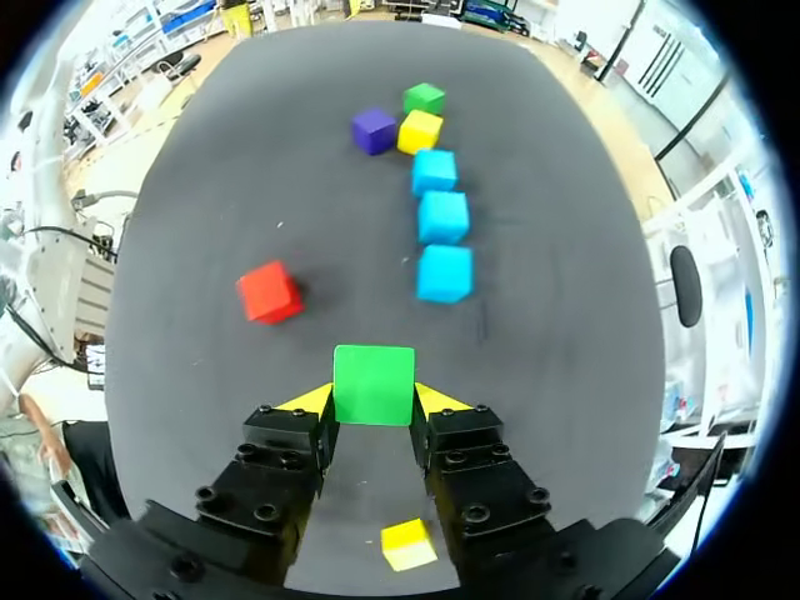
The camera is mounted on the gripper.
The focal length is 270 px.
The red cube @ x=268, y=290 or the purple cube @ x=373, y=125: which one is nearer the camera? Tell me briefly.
The red cube, by the look of it.

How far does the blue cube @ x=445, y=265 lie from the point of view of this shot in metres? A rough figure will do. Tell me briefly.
Looks like 0.16 meters.

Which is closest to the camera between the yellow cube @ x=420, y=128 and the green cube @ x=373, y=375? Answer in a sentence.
It's the green cube.

